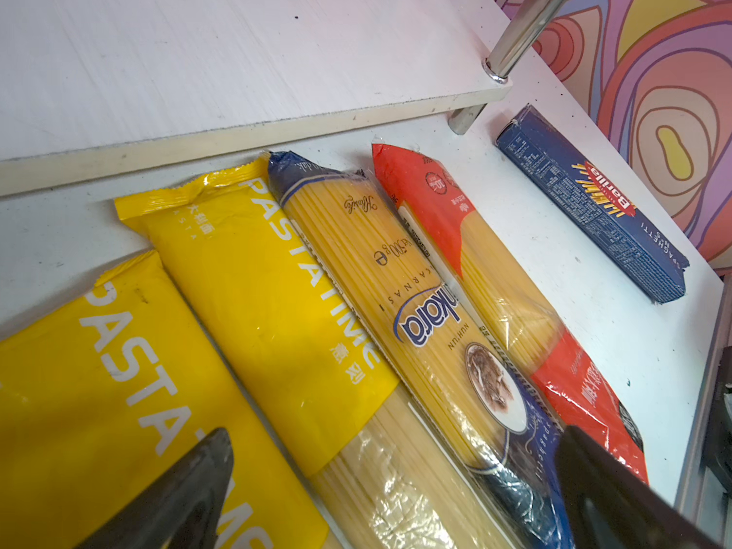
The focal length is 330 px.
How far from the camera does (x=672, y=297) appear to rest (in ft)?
1.147

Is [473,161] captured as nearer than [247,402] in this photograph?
No

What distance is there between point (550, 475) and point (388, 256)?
151mm

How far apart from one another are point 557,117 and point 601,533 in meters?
0.553

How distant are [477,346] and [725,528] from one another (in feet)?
0.977

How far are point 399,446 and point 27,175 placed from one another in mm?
186

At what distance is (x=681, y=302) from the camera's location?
0.398 metres

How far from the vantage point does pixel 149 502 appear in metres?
0.074

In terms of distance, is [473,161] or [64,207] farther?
[473,161]

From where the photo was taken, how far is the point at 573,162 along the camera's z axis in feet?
1.146

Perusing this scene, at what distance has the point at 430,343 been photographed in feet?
0.616

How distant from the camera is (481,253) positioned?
0.239 meters

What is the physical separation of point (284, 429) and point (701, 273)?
636 millimetres

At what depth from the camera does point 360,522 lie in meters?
0.153

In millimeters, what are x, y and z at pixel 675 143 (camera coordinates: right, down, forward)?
(525, -208, 503)

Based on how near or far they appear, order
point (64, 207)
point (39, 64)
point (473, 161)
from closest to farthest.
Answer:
point (39, 64) < point (64, 207) < point (473, 161)

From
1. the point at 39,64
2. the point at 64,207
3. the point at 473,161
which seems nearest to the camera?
the point at 39,64

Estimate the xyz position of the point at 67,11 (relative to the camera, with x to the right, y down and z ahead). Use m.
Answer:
(-0.132, -0.109, 0.153)

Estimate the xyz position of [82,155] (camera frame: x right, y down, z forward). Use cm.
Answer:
(-10.8, -4.3, 13.4)

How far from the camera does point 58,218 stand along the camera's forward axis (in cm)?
17.9

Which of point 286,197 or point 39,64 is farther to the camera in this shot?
point 286,197

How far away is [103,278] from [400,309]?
140mm

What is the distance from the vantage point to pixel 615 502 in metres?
0.068
